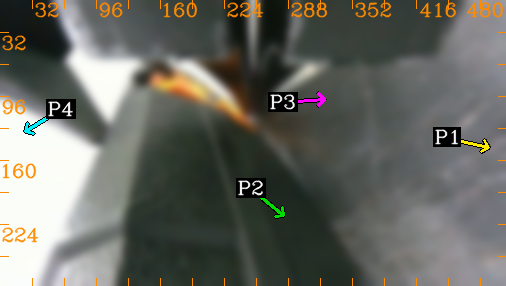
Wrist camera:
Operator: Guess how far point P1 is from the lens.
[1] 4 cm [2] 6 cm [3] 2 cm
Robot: [2]
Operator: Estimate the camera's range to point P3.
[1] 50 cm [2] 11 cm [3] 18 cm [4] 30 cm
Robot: [2]
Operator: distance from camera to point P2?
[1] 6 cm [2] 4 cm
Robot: [1]
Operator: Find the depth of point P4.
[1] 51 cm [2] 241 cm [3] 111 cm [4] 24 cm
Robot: [1]
